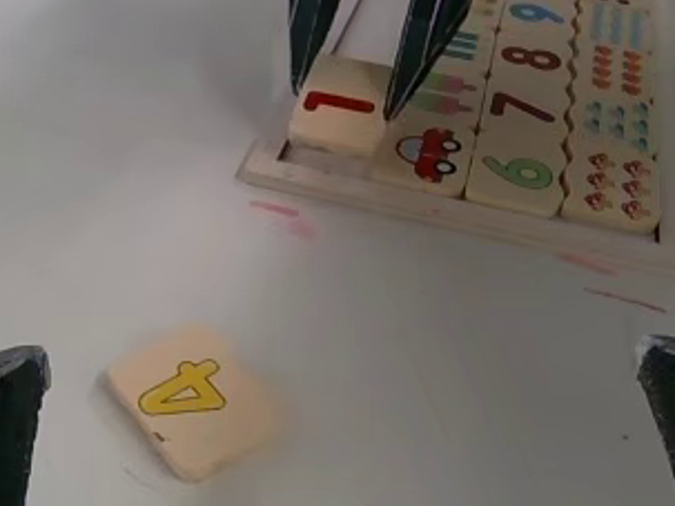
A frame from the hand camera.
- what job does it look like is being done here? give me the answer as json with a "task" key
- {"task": "placing number tiles into a wooden puzzle tray"}
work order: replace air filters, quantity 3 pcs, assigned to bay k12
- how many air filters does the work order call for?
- the work order calls for 3 pcs.
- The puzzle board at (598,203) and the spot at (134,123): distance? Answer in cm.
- Estimated: 14.9cm.
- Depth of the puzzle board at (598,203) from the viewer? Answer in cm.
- The depth is 27.2cm.
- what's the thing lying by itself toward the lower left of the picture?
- it's a light wooden tile with a yellow number 4 on it.
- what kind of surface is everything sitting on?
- a white surface with reddish marks
